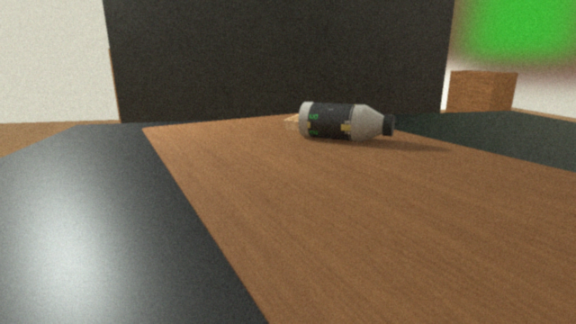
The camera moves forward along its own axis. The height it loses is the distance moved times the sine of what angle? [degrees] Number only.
17
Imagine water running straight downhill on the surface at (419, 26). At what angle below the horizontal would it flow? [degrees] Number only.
90
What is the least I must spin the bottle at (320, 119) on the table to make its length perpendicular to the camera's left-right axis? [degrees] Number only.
65
